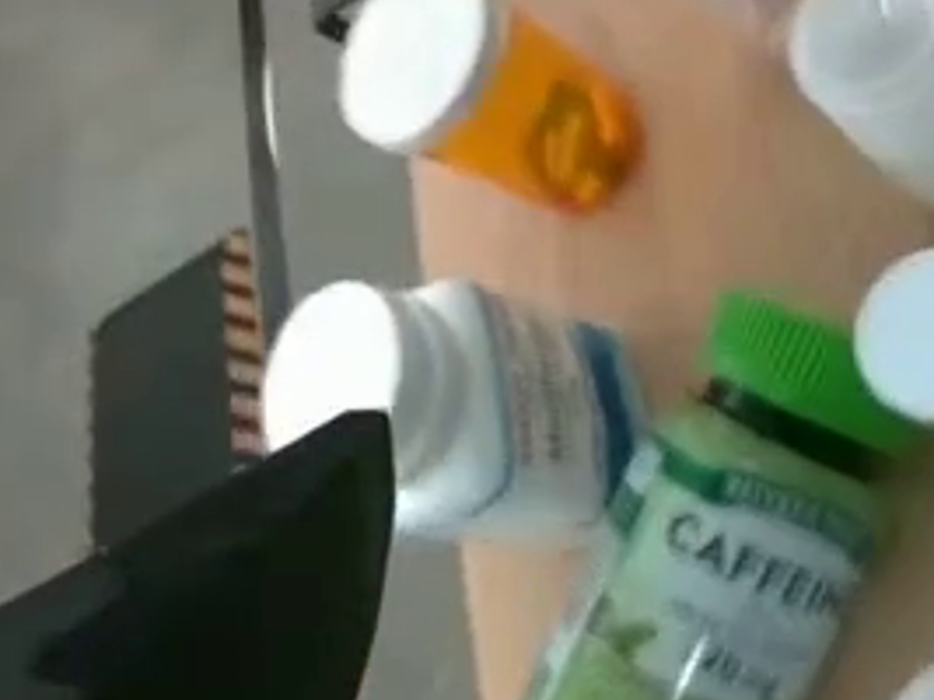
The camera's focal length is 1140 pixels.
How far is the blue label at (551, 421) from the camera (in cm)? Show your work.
Real size: about 4.5 cm
Opposite edges: (534, 532), (567, 325)
Apparent size = sqrt((567 - 534)^2 + (532 - 325)^2) = 210 px
Distance from the camera = focal length * real size / apparent size = 1140 * 4.5 / 210 = 24.4 cm
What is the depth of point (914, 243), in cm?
24.1
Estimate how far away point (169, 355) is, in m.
2.070
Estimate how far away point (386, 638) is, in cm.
160.8
